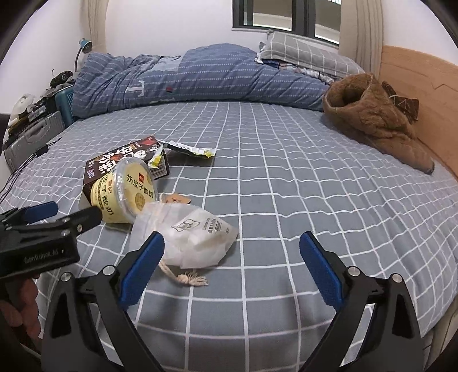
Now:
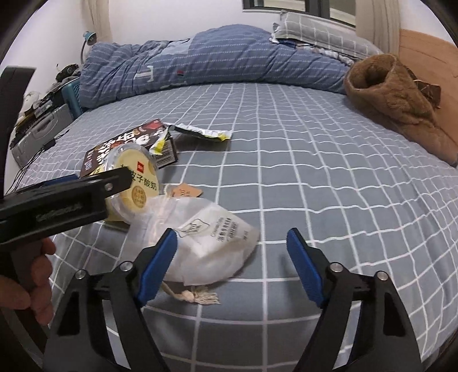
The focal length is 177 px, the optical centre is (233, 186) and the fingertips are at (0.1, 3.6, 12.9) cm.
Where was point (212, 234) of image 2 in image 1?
[203, 228]
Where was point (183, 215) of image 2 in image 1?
[177, 217]
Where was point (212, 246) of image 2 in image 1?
[204, 236]
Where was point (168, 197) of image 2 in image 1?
[163, 203]
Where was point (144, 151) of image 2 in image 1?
[144, 165]
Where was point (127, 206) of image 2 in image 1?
[131, 209]
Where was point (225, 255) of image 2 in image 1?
[212, 245]
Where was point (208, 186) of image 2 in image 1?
[195, 195]
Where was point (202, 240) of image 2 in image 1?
[196, 232]
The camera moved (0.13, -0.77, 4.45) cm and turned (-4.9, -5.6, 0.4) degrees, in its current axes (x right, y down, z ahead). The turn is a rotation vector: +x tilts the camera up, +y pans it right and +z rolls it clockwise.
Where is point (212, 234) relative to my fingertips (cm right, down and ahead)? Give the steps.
In image 1: (203, 228)
Lens distortion: small
Without the rotation = (203, 228) rotated by (4.9, 5.6, -0.4) degrees = (221, 212)
Shift in y = 212 − 234 = -22 px
Pixels from centre = 212 − 186 = 26 px
Depth = (focal length × move down − pixels from centre × move ahead) / shift = (177 × (-0.77) − 26 × 4.45) / (-22) = (-136.29 − 115.7) / (-22) = -251.99 / (-22) = 11.5 cm
Right of the camera = (x − centre x) × depth / focal length = (212 − 233) × 11.5 / 177 = -1.4 cm
Down from the camera = (y − centre y) × depth / focal length = (234 − 186) × 11.5 / 177 = 3.1 cm
From the fingertips = (right, down, depth) − fingertips = (-1.4, 3.1, 11.5) − (0.1, 3.6, 12.9) = (-1.5, -0.5, -1.4) cm
Between the fingers? yes
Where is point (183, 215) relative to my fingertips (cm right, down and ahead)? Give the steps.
In image 1: (177, 217)
Lens distortion: too large to triangulate
Estimated depth ≈ 15.1 cm
Right of the camera ≈ -4.4 cm
Down from the camera ≈ 2.6 cm
From the fingertips = (right, down, depth) − fingertips = (-4.4, 2.6, 15.1) − (0.1, 3.6, 12.9) = (-4.5, -1.0, 2.2) cm
Between the fingers? no
